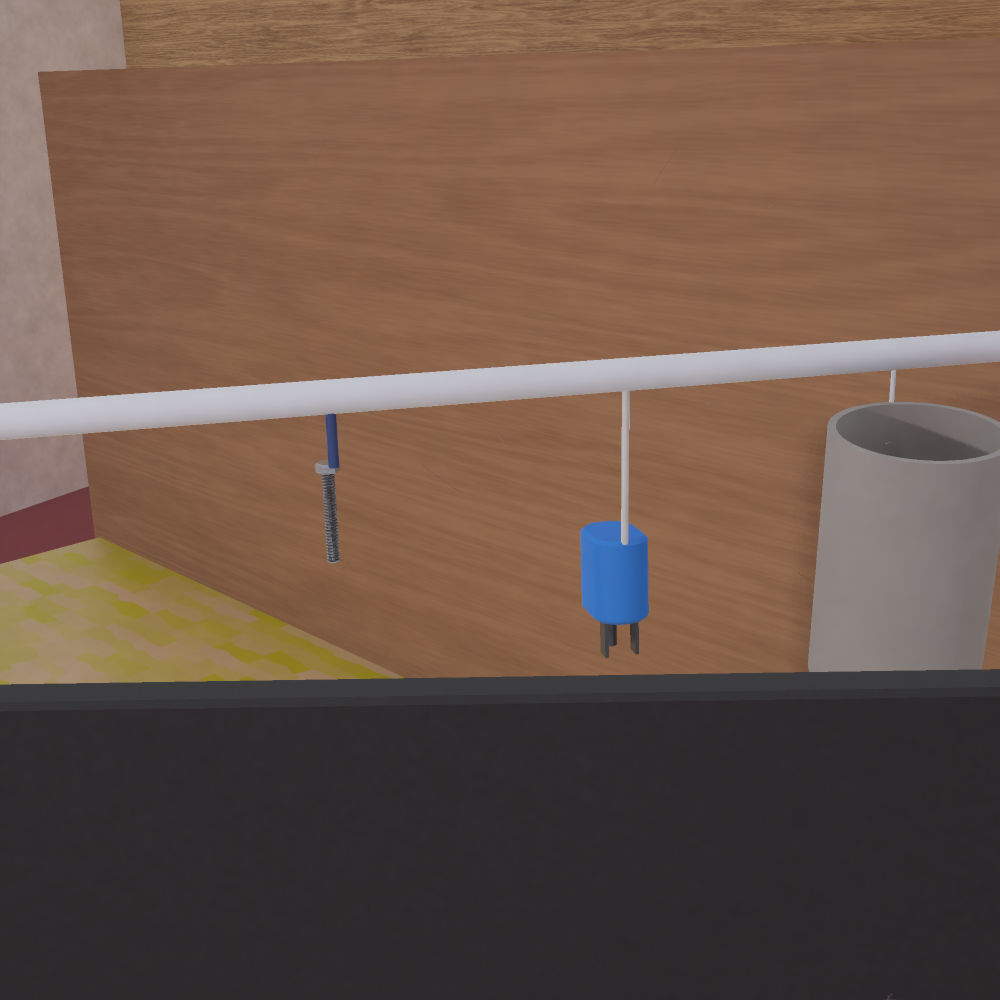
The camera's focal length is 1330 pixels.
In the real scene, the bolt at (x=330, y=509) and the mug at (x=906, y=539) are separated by 8.2in, point to point.
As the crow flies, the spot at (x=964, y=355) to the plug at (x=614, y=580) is 6.4in.
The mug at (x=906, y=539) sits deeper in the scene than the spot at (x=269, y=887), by 10.7in.
